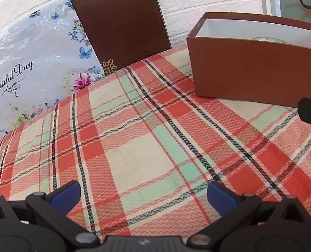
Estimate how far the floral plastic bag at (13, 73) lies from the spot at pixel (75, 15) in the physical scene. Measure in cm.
21.5
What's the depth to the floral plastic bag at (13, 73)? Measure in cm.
38.5
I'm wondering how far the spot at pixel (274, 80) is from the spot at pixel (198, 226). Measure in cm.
22.3
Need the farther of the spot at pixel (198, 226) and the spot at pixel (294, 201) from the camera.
spot at pixel (198, 226)
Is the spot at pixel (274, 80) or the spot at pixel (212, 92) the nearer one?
spot at pixel (274, 80)
